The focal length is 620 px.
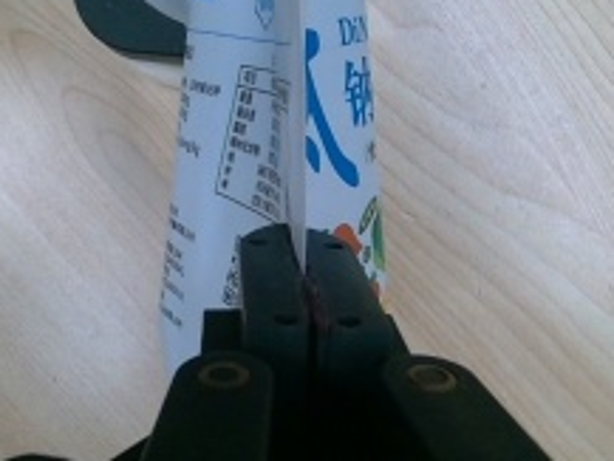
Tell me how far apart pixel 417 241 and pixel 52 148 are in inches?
6.09

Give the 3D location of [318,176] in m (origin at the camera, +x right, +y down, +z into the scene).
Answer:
(0.002, -0.009, 0.111)

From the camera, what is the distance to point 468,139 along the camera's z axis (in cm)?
26.0

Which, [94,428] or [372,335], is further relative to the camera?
[94,428]

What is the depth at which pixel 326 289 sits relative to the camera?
0.089m

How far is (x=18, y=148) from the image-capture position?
0.240 meters

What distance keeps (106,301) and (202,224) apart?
14.3cm

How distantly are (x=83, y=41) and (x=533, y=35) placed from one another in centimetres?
17.9

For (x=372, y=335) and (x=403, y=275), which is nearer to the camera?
(x=372, y=335)

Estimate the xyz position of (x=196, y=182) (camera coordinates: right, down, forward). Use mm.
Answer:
(-23, -10, 124)

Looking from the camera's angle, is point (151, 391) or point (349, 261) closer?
point (349, 261)

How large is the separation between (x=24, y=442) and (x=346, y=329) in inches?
9.03

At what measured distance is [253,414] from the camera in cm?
6.4

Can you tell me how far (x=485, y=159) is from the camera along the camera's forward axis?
0.261 metres

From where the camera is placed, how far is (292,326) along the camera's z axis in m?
0.078

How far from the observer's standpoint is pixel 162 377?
0.839 feet

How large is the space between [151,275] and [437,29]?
0.152 meters

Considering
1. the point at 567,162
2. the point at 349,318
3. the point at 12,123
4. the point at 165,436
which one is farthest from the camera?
the point at 567,162

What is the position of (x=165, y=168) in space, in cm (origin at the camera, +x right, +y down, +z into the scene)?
(-5.8, -2.5, 24.7)

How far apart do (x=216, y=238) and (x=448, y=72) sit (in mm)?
165

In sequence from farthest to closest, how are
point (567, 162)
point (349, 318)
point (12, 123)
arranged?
point (567, 162), point (12, 123), point (349, 318)

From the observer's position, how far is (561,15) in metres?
0.259

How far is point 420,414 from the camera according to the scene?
66 mm
